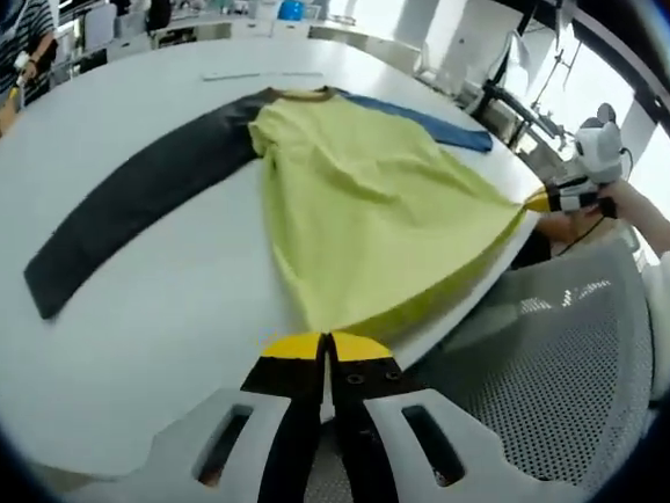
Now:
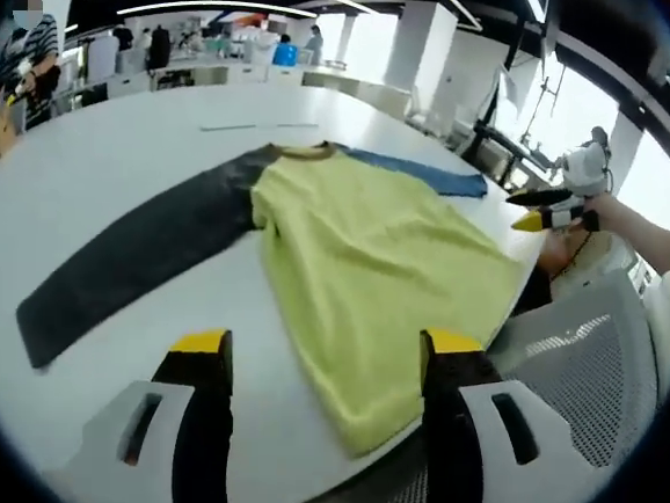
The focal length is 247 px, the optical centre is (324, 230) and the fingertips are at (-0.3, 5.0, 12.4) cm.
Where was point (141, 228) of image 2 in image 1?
[144, 168]
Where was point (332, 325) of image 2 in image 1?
[315, 242]
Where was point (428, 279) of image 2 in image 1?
[418, 213]
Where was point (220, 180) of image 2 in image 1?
[220, 120]
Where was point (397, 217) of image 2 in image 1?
[390, 155]
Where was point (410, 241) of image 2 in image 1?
[404, 178]
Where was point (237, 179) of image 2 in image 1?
[237, 118]
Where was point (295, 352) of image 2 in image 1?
[274, 264]
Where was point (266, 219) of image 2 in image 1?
[265, 149]
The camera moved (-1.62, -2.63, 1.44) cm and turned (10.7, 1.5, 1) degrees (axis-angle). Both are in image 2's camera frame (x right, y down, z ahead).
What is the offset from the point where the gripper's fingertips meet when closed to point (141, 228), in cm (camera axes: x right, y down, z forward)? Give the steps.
Match in image 1: (144, 168)
Lens distortion: too large to triangulate
Estimated depth ≈ 21.2 cm
Right of the camera ≈ -19.7 cm
Down from the camera ≈ -0.1 cm
Offset = (right, down, depth) − fingertips = (-19.7, -0.1, 21.2) − (-0.3, 5.0, 12.4) = (-19.4, -5.1, 8.8) cm
Would closing now pinch that exact spot? no
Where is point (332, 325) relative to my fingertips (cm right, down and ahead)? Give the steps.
Match in image 1: (315, 242)
Lens distortion: too large to triangulate
Estimated depth ≈ 20.1 cm
Right of the camera ≈ 0.6 cm
Down from the camera ≈ 8.2 cm
Offset = (right, down, depth) − fingertips = (0.6, 8.2, 20.1) − (-0.3, 5.0, 12.4) = (0.9, 3.2, 7.7) cm
Would closing now pinch that exact spot? no
